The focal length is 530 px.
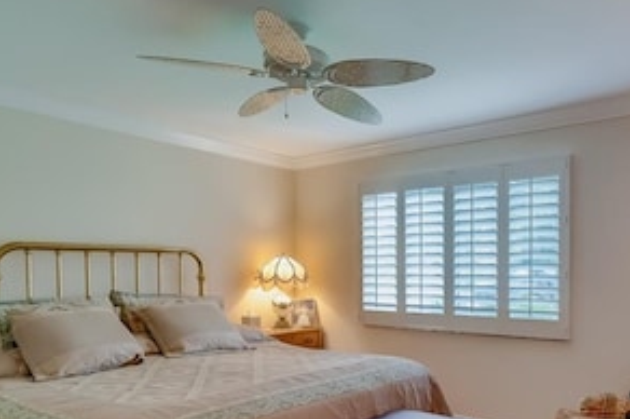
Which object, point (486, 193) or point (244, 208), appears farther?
point (244, 208)

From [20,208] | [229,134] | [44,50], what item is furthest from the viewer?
[229,134]

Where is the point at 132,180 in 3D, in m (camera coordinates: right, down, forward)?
(-1.31, -0.16, 4.35)

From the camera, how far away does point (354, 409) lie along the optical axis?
8.14 ft

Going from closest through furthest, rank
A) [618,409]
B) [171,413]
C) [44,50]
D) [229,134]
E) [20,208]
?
[171,413]
[618,409]
[44,50]
[20,208]
[229,134]

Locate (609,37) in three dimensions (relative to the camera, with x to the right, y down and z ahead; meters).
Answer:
(1.45, -0.82, 2.59)

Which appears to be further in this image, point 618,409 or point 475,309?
point 475,309

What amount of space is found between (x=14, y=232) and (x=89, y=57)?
1.29 m

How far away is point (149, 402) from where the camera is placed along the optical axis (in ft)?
7.23

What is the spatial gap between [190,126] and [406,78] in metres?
2.51

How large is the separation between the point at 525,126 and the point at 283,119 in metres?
1.76

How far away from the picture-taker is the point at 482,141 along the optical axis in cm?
412

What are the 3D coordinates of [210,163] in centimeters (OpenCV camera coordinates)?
(-82, -34, 483)

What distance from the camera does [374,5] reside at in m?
2.44

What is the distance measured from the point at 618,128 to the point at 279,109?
2284 millimetres

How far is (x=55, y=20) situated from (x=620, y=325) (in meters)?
3.57

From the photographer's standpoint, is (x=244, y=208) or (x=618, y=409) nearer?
(x=618, y=409)

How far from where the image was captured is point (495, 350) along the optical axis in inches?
151

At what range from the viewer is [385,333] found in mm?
4579

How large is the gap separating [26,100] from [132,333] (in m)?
1.62

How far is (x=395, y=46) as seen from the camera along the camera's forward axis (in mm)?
2827

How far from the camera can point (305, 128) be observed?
439cm

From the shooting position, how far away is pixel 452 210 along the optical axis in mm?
4169
